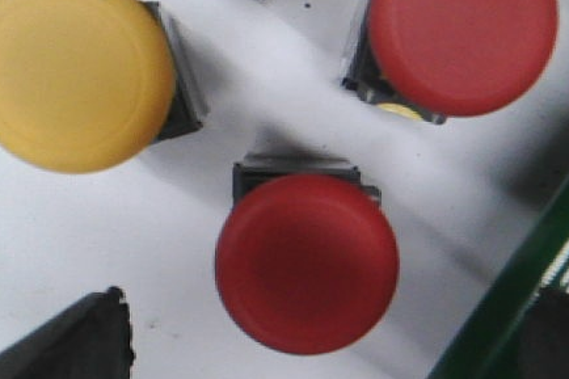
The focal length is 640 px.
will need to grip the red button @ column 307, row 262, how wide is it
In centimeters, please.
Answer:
3.8
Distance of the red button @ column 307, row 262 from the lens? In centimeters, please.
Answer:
13.0
